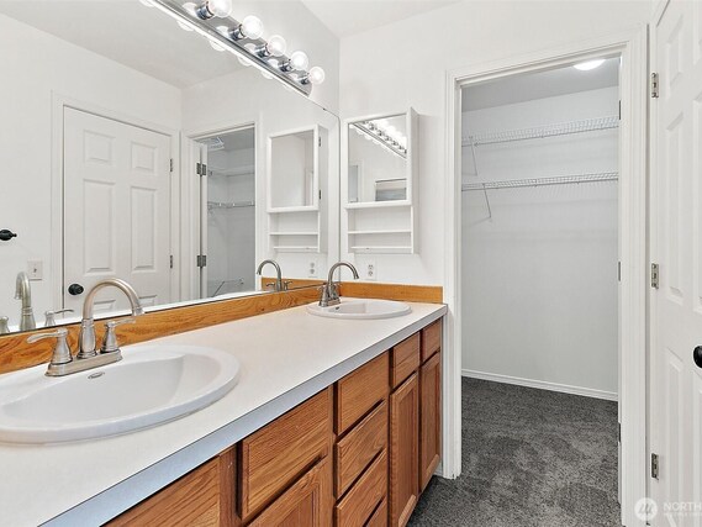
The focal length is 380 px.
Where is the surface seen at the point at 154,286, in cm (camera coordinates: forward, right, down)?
(128, -67, 8)

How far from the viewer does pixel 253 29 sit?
1606mm

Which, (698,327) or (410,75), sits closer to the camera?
(698,327)

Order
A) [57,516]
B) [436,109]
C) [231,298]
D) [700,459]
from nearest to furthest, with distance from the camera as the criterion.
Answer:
[57,516], [700,459], [231,298], [436,109]

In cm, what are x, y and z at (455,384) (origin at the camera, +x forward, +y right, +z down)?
(198, 55, 63)

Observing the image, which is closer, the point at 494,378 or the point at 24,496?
the point at 24,496

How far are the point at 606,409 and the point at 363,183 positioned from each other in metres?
2.39

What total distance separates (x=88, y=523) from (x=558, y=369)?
130 inches

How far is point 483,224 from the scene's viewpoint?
331 cm

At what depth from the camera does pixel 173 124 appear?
1.32m

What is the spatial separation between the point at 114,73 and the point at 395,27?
158 cm

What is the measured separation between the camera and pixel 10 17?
0.94 meters

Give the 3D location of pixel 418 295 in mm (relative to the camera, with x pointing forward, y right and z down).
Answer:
(2045, 369, 174)

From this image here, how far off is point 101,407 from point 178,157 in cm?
86

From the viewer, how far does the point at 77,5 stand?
1.08 m

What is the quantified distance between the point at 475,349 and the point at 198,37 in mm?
3032

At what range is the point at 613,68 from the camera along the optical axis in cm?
256

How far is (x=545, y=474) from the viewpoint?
1.93 meters

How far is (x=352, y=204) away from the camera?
7.23 feet

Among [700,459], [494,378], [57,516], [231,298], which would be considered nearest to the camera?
[57,516]

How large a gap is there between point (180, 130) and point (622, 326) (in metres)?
1.97

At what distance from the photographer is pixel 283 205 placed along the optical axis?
6.35 feet
